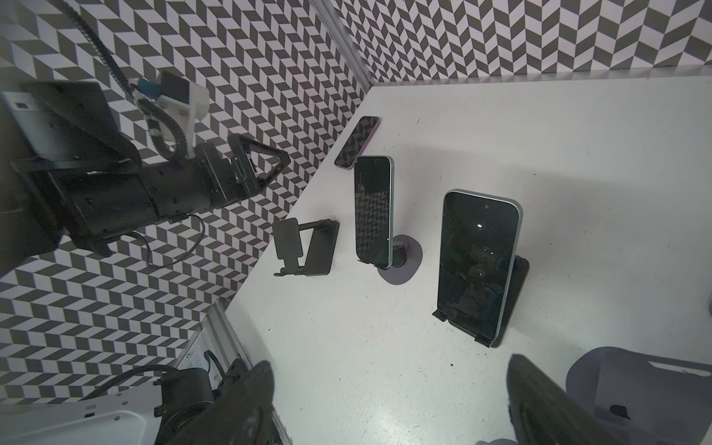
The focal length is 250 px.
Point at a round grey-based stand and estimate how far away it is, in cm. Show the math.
Pixel: (404, 266)
Edge pixels: (392, 284), (412, 238)
Span in the image = √((412 − 392)² + (284 − 238)²) = 50 px
Physical span ≈ 8.2 cm
Depth = focal length × physical span / span in the image = 250 × 8.2 / 50 = 41.0 cm
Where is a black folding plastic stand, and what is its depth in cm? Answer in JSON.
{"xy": [520, 284], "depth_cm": 31.7}
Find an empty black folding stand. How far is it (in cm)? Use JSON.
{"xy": [322, 249], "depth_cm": 52.2}
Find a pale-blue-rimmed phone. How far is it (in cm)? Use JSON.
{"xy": [373, 211], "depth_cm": 35.1}
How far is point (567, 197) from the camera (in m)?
0.337
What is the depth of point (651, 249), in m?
0.272
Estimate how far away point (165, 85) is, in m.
0.277
